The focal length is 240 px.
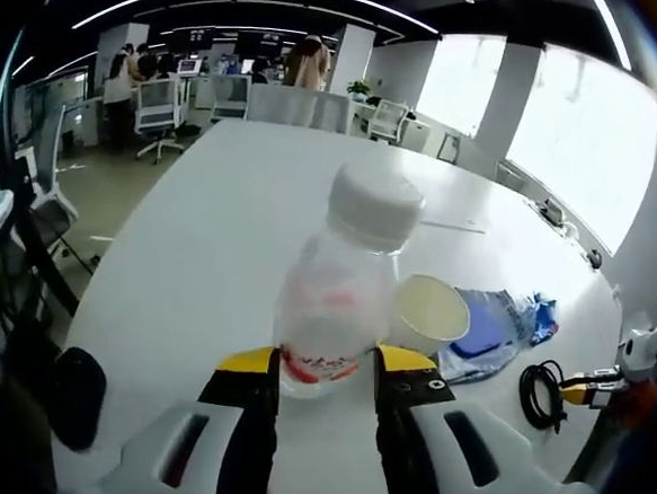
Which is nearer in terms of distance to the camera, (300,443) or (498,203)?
(300,443)

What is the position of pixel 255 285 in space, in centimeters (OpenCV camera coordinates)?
(-7.7, 4.1, 24.0)

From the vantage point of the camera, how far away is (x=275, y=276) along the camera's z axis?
0.256 metres

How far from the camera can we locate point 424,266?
1.094ft

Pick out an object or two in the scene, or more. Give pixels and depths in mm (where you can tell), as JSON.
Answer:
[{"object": "white paper cup", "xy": [431, 312], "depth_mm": 187}, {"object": "long white table", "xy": [219, 225], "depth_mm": 297}, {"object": "clear plastic water bottle", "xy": [337, 292]}]

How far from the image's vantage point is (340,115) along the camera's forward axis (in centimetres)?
91.6

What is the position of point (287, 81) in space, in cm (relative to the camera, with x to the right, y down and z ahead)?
(-42.7, -174.3, 205.6)

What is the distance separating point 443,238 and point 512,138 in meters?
2.797

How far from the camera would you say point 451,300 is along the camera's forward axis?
0.593 ft

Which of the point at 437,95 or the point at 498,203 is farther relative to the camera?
the point at 437,95

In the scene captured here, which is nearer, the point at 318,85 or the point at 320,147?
the point at 320,147

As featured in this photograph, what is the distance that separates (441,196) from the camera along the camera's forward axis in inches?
23.24

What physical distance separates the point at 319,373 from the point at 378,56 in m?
7.086

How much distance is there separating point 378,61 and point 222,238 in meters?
6.792

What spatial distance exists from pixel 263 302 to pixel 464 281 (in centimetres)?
29.9

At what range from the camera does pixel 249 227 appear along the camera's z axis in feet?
1.014

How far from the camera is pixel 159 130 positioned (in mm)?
1870

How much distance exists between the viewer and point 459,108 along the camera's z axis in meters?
2.783
